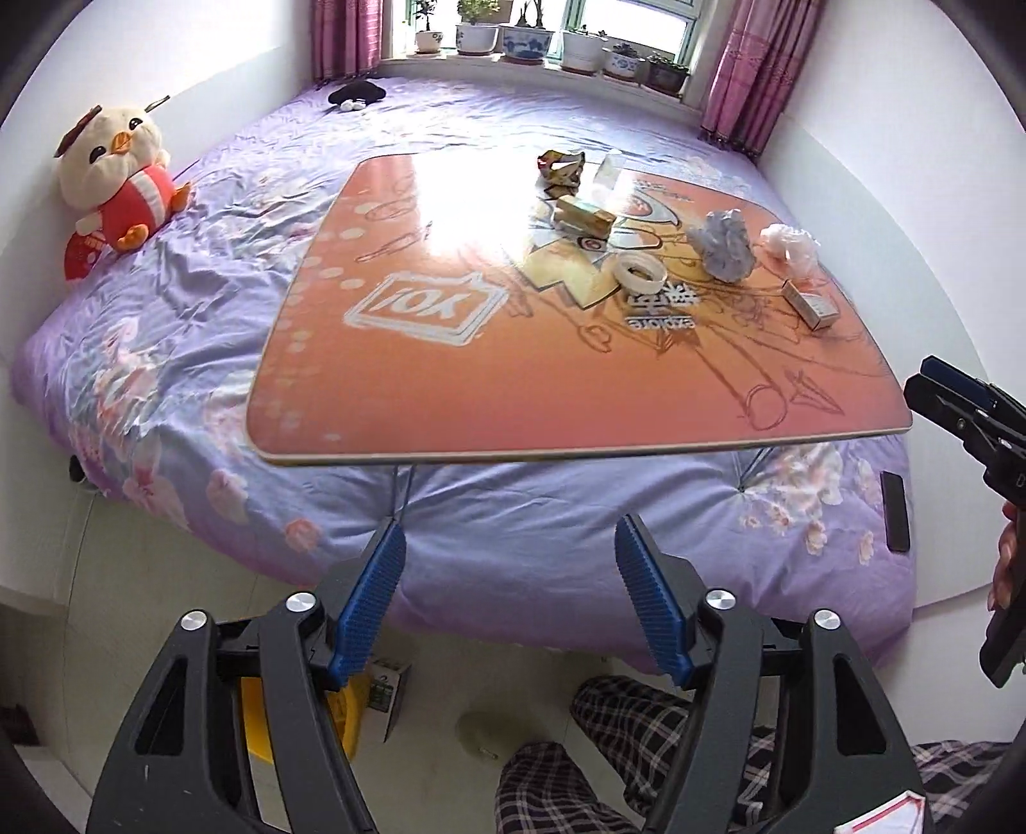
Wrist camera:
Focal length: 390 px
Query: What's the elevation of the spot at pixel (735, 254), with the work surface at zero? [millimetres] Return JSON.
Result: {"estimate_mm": 27}
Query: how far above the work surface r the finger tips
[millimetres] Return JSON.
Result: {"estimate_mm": 33}
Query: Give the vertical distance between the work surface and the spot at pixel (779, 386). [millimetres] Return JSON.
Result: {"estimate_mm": 0}
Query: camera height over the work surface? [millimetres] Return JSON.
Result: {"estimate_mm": 162}
